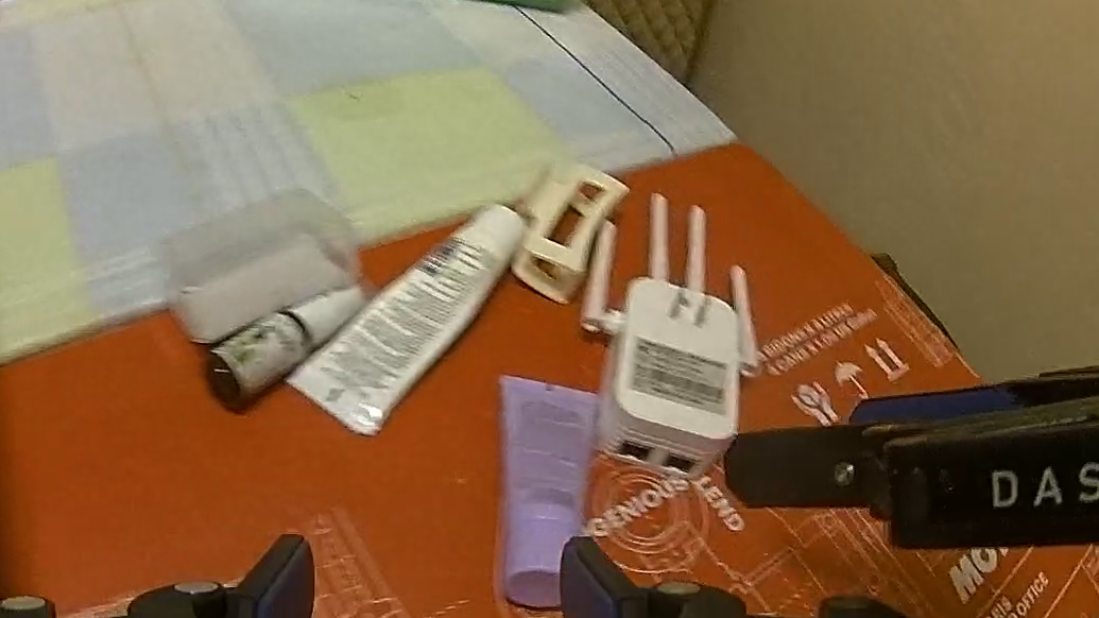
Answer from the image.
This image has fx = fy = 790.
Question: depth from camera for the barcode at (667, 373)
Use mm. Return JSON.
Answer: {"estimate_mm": 339}

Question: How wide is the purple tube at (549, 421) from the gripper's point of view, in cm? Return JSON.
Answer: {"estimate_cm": 3.2}

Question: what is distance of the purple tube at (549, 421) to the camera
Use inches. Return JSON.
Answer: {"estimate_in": 13.5}

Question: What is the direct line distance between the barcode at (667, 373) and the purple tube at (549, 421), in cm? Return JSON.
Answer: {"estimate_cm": 5.6}

